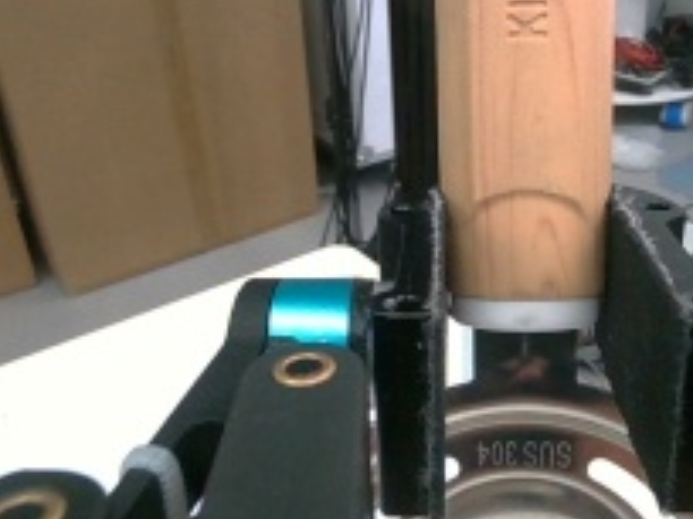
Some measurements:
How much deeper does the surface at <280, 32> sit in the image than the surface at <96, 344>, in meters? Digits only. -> 1.33
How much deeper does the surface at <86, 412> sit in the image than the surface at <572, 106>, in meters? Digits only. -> 0.48
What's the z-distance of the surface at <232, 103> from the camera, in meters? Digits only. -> 2.01
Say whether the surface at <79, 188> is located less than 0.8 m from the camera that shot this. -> No.
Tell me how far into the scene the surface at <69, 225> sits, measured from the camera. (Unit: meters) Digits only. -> 1.91
